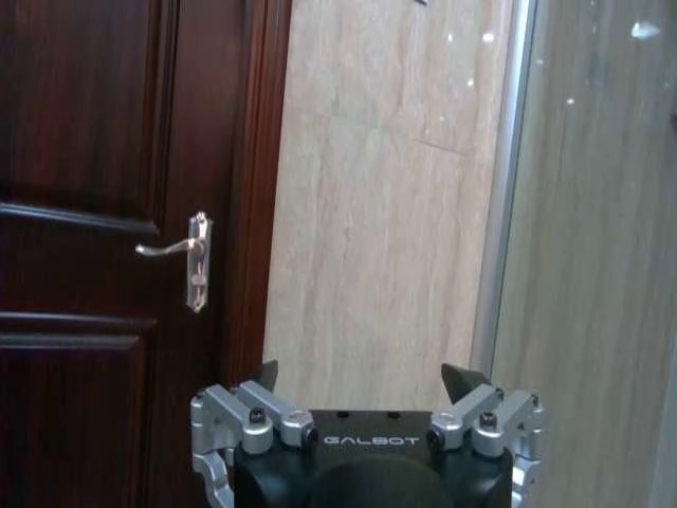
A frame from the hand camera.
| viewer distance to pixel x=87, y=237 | 63.9 cm. |
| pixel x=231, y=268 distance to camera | 63.9 cm. |
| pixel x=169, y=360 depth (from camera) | 70.6 cm. |
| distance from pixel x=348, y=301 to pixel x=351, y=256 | 7.0 cm. |
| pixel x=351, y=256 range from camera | 71.5 cm. |
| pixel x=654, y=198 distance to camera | 106.0 cm. |
